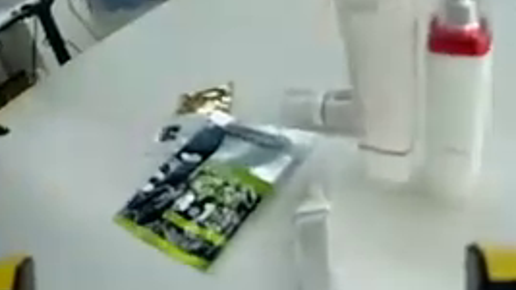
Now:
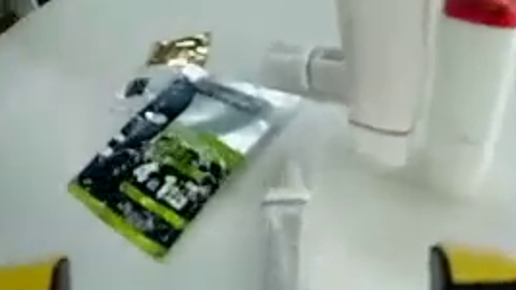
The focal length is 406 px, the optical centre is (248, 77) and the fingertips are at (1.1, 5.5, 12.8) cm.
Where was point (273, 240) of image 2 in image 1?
[303, 245]
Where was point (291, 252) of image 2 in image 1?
[319, 253]
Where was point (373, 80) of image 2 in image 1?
[376, 110]
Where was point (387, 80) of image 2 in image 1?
[387, 109]
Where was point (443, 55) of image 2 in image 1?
[430, 84]
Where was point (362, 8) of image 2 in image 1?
[364, 54]
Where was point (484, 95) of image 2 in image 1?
[464, 111]
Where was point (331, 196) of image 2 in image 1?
[349, 211]
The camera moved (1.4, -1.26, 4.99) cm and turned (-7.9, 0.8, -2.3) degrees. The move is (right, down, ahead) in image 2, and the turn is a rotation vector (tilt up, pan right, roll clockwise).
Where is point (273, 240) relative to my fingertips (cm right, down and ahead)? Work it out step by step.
Match in image 1: (303, 245)
Lens distortion: large, but it has little effect on this depth
With the camera's turn undone = (303, 245) rotated by (7.9, -0.8, 2.3) degrees = (289, 184)
Shift in y = 184 - 240 = -56 px
Pixels from centre = 184 - 77 = 107 px
Depth = (focal length · move down - pixels from centre · move ahead) / shift = (406 · (-1.26) - 107 · 4.99) / (-56) = (-511.56 - 533.93) / (-56) = -1045.49 / (-56) = 18.7 cm
Right of the camera ≈ 1.2 cm
Down from the camera ≈ 8.1 cm
Offset = (right, down, depth) - fingertips = (1.2, 8.1, 18.7) - (1.1, 5.5, 12.8) = (0.1, 2.6, 5.9) cm
Between the fingers? no
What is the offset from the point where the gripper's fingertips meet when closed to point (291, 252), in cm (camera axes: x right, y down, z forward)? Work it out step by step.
Match in image 1: (319, 253)
Lens distortion: large, but it has little effect on this depth
With the camera's turn undone = (319, 253) rotated by (7.9, -0.8, 2.3) degrees = (304, 192)
Shift in y = 192 - 252 = -60 px
Pixels from centre = 192 - 77 = 115 px
Depth = (focal length · move down - pixels from centre · move ahead) / shift = (406 · (-1.26) - 115 · 4.99) / (-60) = (-511.56 - 573.85) / (-60) = -1085.41 / (-60) = 18.1 cm
Right of the camera ≈ 2.1 cm
Down from the camera ≈ 8.5 cm
Offset = (right, down, depth) - fingertips = (2.1, 8.5, 18.1) - (1.1, 5.5, 12.8) = (1.0, 3.0, 5.3) cm
Between the fingers? no
